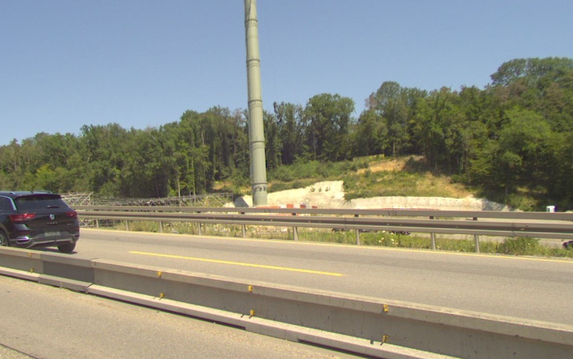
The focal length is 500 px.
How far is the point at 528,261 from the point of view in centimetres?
999

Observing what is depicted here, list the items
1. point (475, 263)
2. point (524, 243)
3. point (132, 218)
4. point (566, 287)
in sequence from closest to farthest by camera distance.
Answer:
1. point (566, 287)
2. point (475, 263)
3. point (524, 243)
4. point (132, 218)

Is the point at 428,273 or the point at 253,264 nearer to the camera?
the point at 428,273

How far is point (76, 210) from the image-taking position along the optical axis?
33.5 feet

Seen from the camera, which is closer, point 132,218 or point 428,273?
point 428,273

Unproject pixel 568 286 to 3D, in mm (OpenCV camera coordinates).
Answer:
(4042, 1497, 7734)

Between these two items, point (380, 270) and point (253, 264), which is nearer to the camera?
point (380, 270)

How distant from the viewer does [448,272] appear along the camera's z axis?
343 inches

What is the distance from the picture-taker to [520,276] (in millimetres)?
8391

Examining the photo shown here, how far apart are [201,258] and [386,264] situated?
3.98m

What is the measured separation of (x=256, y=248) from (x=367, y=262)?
129 inches

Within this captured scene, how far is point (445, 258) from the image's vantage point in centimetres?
1044

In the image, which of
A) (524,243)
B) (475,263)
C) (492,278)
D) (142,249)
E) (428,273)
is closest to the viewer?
(492,278)

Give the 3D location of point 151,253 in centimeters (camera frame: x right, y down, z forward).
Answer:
(-333, 174, 1201)

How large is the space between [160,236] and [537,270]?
434 inches

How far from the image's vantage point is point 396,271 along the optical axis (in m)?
8.93

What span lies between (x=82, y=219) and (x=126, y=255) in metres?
1.61

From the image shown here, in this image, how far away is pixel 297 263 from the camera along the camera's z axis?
396 inches

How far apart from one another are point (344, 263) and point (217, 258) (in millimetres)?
2787

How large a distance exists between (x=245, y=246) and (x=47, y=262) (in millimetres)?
5967

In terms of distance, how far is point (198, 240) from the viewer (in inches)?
583

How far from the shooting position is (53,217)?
979 cm

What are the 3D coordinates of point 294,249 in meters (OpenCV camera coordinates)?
(0.18, 1.64, 12.21)
